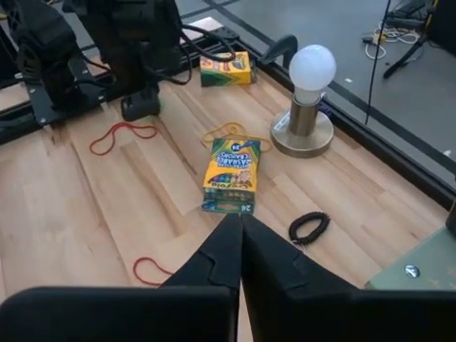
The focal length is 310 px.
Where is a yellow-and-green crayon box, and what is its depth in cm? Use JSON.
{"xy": [233, 72], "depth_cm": 58.2}
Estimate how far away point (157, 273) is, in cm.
37.1
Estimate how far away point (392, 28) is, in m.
2.27
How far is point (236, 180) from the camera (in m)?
0.42
